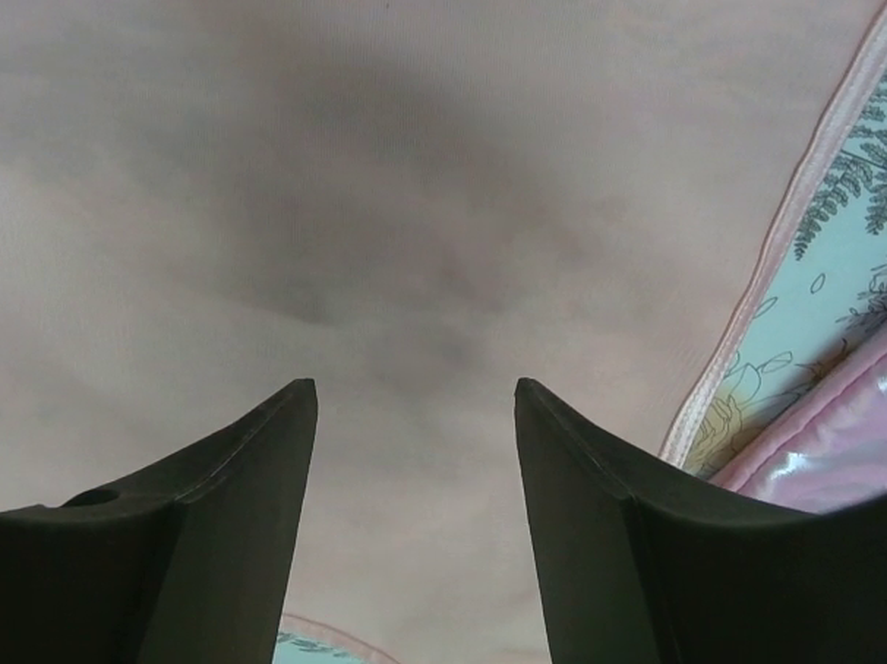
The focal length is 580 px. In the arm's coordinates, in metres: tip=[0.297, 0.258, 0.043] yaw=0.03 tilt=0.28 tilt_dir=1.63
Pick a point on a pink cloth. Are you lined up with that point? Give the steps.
Pink cloth: pixel (820, 458)
Where the gripper would land: (415, 329)
Error right in the picture ≈ 0.130 m
Error up in the picture ≈ -0.040 m
Picture right, in the arm's axes = (cos(yaw), sin(yaw)) = (cos(0.03), sin(0.03)) = (1.000, 0.030)
Picture up, in the arm's axes = (-sin(yaw), cos(yaw)) = (-0.030, 1.000)
Move = error right × picture right + error up × picture up = 0.130 × (1.000, 0.030) + (-0.040) × (-0.030, 1.000) = (0.131, -0.036) m
New position = tip + move = (0.297, 0.258) + (0.131, -0.036) = (0.428, 0.222) m
Length of the move = √(0.131² + (-0.036)²) = 0.136 m
Lined up (within 0.02 m)? 0.136 ≥ 0.02, so no
